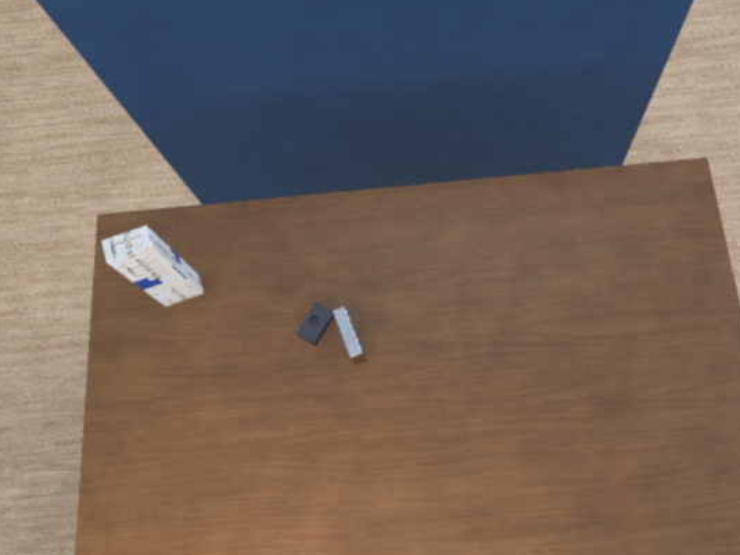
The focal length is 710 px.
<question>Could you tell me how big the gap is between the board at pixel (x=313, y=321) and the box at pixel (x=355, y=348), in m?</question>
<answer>~0.010 m</answer>
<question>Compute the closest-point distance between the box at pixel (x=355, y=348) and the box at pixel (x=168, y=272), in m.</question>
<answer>~0.232 m</answer>
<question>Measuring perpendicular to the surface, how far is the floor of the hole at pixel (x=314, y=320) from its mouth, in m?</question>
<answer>~0.007 m</answer>
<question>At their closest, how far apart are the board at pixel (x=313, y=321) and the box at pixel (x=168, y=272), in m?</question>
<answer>~0.177 m</answer>
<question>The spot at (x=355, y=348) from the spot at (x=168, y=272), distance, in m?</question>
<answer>~0.303 m</answer>
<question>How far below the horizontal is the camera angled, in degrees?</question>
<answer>~69 deg</answer>
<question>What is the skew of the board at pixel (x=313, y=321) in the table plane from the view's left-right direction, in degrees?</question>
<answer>~59 deg</answer>
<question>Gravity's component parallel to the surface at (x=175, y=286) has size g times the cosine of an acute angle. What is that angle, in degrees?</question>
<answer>~0 deg</answer>
